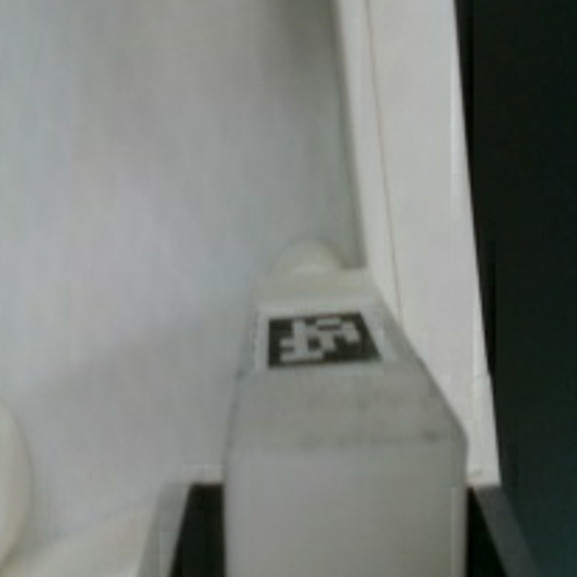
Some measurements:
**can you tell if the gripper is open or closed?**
i can't tell for sure from this view, since only one blocky grey-white part is clearly visible at the bottom.

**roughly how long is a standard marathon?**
about 42.2 kilometres

**Pixel [15, 371] and the black-and-white tag at [323, 337]: distance? Tell me briefly.**
Around 4.6 inches.

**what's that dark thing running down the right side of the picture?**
it's a plain, very dark area beyond the white edge, but i can't tell exactly what it is.

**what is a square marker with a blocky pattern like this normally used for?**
it's normally used so a camera can identify something and work out its position and orientation.

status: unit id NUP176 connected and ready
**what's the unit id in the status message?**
the unit id is NUP176.

